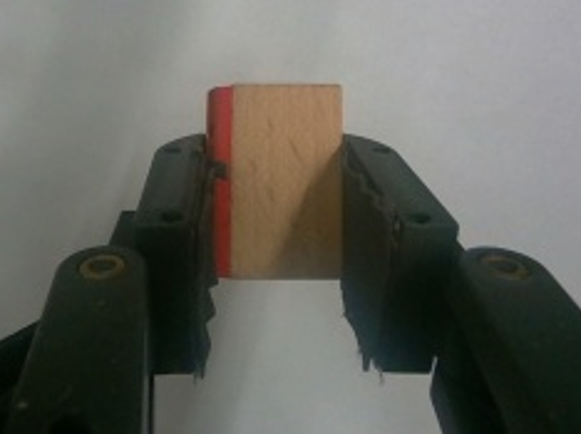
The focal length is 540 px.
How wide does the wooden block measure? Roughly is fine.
About 2cm.
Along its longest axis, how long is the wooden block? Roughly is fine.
It comes to about 3cm.
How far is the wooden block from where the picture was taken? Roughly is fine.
That's 9cm.
